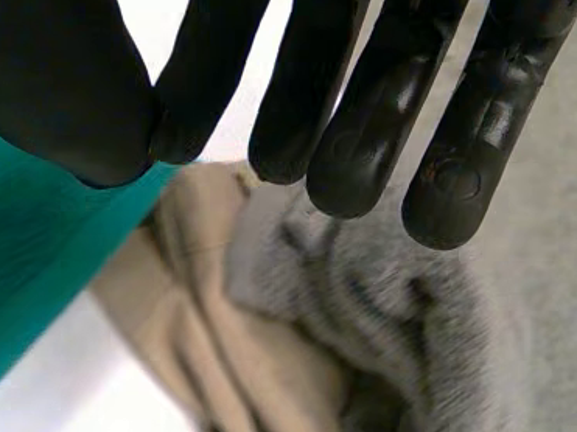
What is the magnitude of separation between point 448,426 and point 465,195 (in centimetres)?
14.3

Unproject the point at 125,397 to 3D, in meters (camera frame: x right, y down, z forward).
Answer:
(-0.068, 0.076, 0.250)

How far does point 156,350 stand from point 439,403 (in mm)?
118

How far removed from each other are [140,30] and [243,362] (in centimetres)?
21.3

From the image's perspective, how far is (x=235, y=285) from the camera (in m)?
0.262

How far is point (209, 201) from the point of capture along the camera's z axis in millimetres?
267

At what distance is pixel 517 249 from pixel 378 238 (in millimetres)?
488

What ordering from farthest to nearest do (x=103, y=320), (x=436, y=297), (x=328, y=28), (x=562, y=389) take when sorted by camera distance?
(x=562, y=389) > (x=103, y=320) > (x=436, y=297) > (x=328, y=28)

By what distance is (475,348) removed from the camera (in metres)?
0.211

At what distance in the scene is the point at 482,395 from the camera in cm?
21.8

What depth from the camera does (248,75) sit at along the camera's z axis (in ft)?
1.530

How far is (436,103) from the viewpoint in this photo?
63.0 cm

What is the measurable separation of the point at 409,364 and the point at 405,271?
49 millimetres

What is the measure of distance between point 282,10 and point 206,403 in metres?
0.425

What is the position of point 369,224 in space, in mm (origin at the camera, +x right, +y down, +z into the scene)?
(29, 3, 222)

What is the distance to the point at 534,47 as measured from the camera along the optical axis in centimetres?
11.4

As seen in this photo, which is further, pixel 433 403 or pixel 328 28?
pixel 433 403

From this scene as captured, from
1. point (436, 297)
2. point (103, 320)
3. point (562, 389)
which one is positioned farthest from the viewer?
point (562, 389)

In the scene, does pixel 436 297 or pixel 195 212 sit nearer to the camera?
pixel 436 297

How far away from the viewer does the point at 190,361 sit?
264 millimetres

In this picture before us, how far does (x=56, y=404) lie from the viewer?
0.222 meters

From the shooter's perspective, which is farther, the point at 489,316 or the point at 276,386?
the point at 276,386

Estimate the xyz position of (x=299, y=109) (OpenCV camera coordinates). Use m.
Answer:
(0.002, -0.023, 0.132)
